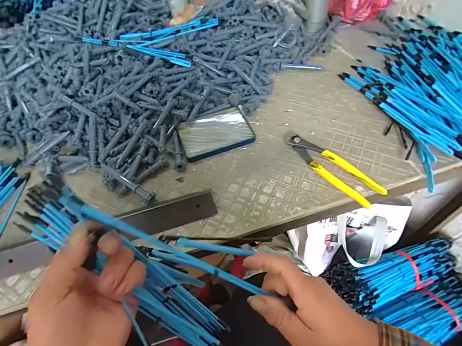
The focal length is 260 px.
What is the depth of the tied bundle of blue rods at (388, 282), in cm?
70.4
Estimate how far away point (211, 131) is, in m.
0.480
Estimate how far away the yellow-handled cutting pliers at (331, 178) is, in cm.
41.2
